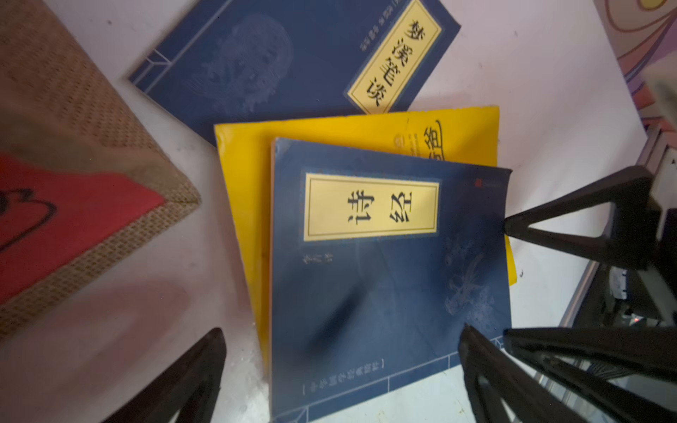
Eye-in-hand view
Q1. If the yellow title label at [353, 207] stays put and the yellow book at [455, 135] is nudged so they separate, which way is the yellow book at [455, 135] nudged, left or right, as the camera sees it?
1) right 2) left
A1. 1

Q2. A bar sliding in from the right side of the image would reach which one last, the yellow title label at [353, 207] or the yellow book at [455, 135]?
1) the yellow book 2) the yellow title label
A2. 2

